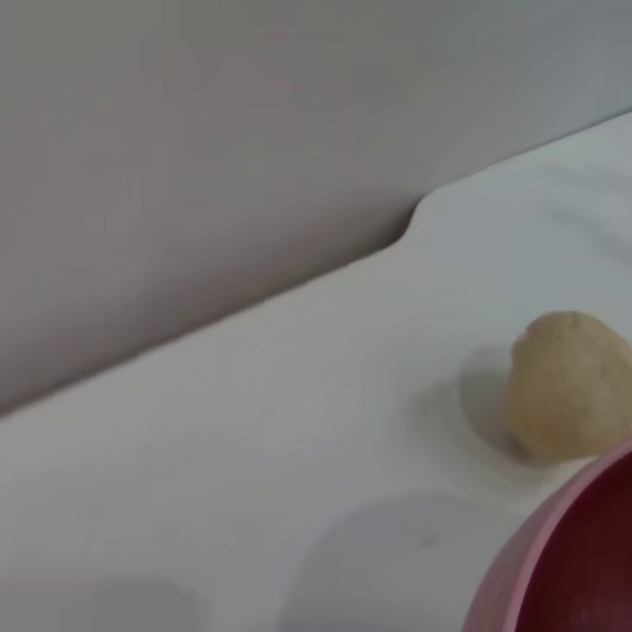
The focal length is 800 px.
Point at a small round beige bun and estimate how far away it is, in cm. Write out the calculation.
Position in the image: (578, 389)
Edge pixels: (578, 312), (578, 457)
Span in pixels = 457 − 312 = 145 px
Physical span ≈ 5.9 cm
Depth = focal length × physical span ÷ span in pixels = 800 × 5.9 ÷ 145 = 32.6 cm
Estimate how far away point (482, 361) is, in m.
0.38
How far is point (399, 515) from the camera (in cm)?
32.0
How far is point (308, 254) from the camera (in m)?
0.43
